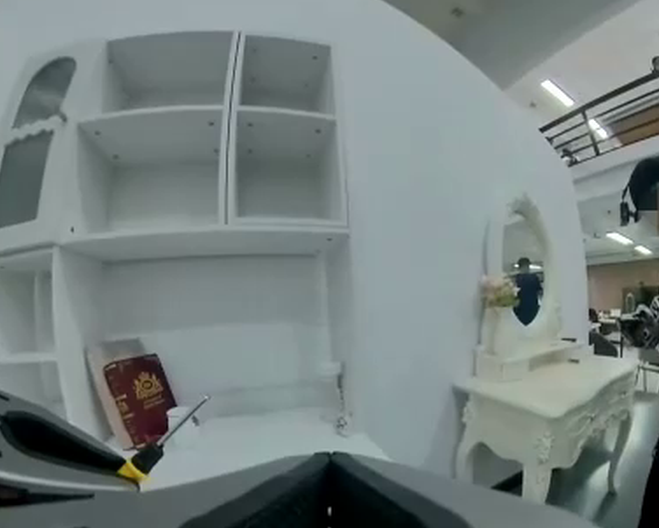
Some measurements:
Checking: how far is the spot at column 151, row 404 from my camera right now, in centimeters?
Looks like 55.2 cm.

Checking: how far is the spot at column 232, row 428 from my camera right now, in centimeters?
Looks like 61.4 cm.

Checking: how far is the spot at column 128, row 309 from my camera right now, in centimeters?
Looks like 69.0 cm.

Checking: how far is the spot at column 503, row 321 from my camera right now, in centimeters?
Looks like 98.1 cm.

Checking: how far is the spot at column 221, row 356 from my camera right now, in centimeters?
Looks like 74.3 cm.

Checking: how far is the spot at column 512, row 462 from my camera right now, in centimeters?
Looks like 104.3 cm.

